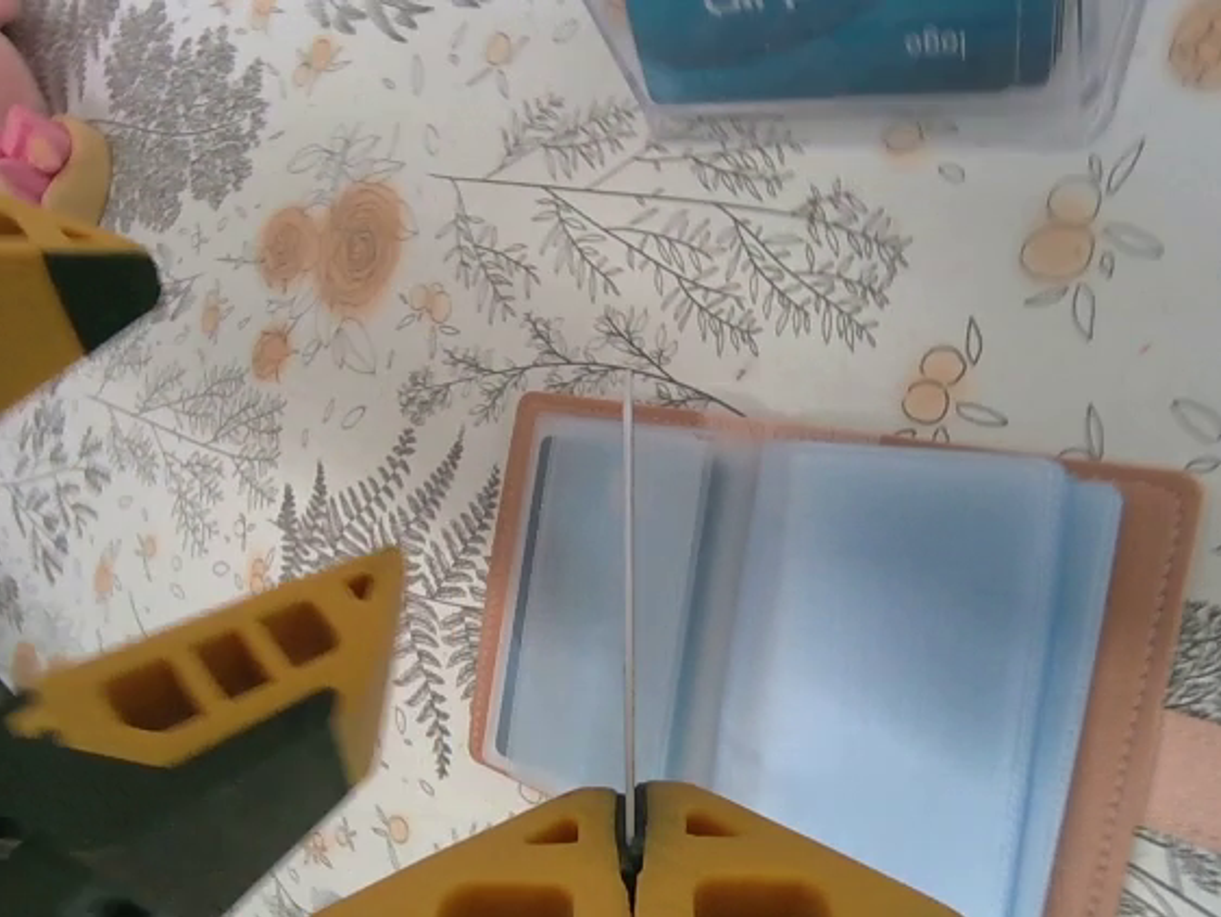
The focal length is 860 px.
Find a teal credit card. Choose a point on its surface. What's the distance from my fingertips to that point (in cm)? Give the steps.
Where the fingertips would meet: pixel (633, 832), depth ~ 9.4 cm
Teal credit card: pixel (705, 53), depth ~ 19.1 cm
Forward = object depth - fingertip depth = 19.1 - 9.4 = 9.7 cm
Right of the fingertips ~ 1.7 cm
Down from the fingertips ~ -13.9 cm
Straight-line distance = sqrt(forward**2 + right**2 + down**2) = sqrt(9.7**2 + 1.7**2 + (-13.9)**2) = 17.0 cm
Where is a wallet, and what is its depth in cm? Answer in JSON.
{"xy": [898, 639], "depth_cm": 16.9}
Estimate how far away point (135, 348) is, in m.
0.368
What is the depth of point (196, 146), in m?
0.347
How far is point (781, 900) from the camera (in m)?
0.071
